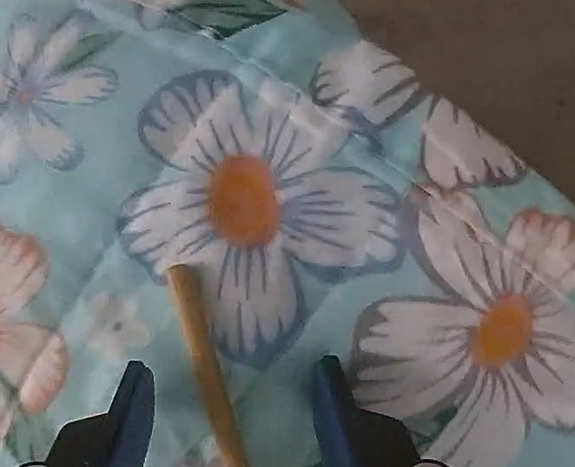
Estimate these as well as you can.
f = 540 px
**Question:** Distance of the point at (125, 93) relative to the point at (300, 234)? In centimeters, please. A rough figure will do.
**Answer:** 5

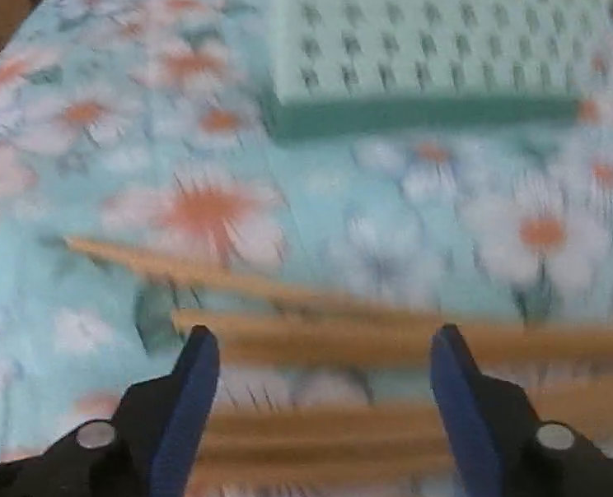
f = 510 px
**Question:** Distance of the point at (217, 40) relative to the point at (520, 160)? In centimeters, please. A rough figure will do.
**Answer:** 20

